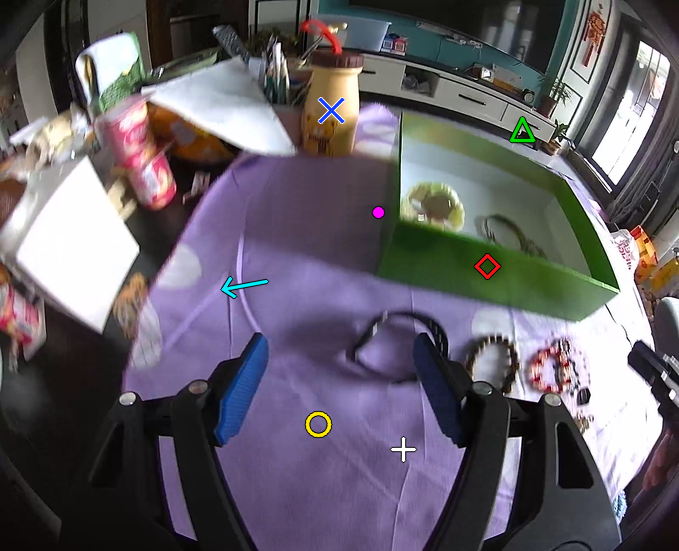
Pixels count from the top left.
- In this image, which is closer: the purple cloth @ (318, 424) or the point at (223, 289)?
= purple cloth @ (318, 424)
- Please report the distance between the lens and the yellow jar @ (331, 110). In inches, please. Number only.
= 10.4
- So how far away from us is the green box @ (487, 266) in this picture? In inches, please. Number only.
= 6.9
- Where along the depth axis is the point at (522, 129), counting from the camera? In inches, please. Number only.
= 59.2
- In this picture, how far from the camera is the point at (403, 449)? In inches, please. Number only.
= 5.6
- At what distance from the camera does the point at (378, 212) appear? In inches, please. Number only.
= 10.5
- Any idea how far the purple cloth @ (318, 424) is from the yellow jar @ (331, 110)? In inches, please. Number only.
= 12.1
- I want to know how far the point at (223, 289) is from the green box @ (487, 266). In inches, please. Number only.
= 8.2
